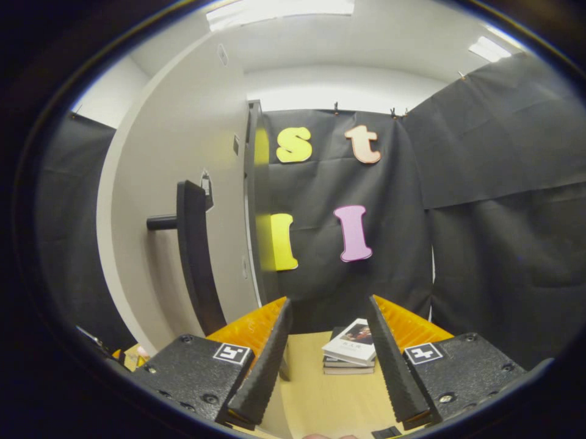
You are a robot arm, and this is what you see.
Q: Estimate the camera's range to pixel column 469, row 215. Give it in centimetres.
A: 56.4cm.
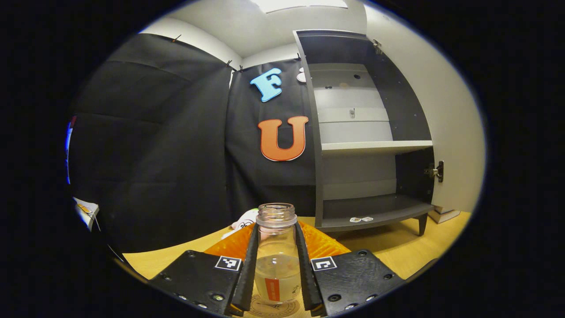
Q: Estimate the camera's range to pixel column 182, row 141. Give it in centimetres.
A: 63.3cm.
